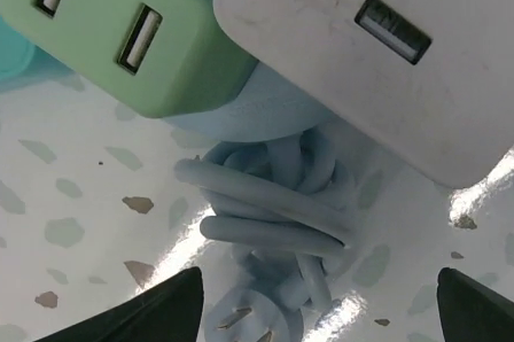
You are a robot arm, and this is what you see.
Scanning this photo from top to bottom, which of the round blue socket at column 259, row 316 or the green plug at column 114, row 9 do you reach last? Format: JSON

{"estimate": "the round blue socket"}

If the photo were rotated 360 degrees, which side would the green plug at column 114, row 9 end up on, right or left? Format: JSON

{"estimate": "left"}

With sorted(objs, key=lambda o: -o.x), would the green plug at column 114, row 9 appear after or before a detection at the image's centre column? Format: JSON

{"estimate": "after"}

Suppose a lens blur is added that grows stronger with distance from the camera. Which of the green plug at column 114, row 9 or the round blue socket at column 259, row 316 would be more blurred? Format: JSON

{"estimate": "the round blue socket"}

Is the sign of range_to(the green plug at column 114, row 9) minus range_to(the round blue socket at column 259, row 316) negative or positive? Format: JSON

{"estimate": "negative"}

